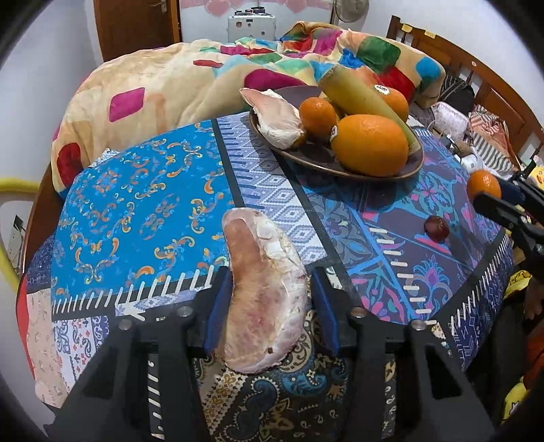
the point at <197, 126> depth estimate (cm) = 21.5
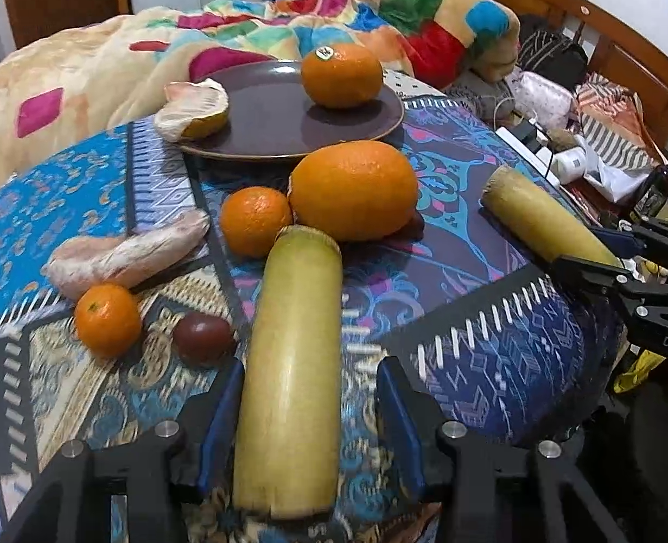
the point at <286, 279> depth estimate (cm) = 12.9
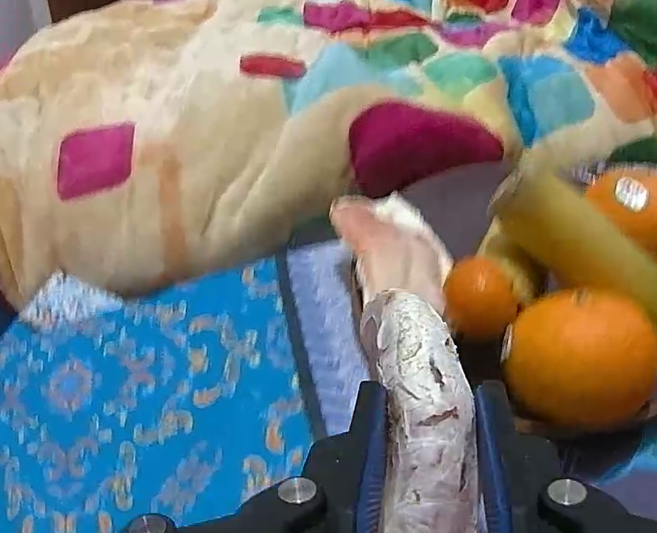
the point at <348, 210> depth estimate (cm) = 26.3
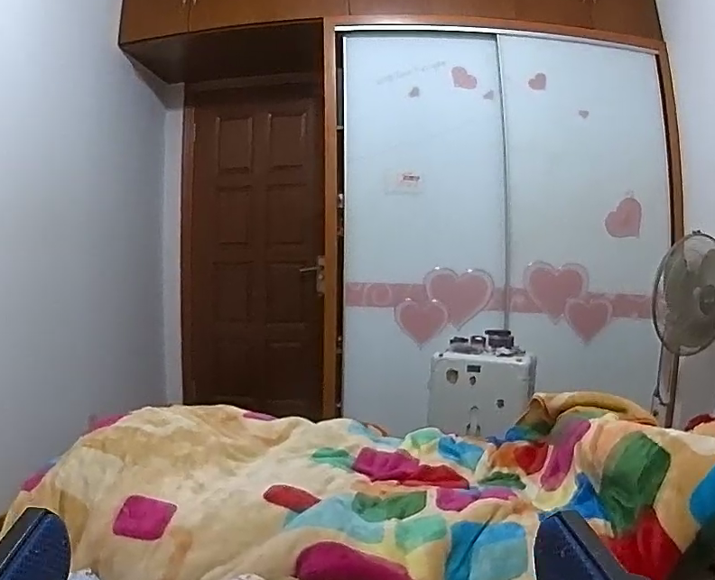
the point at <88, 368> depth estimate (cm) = 218.0
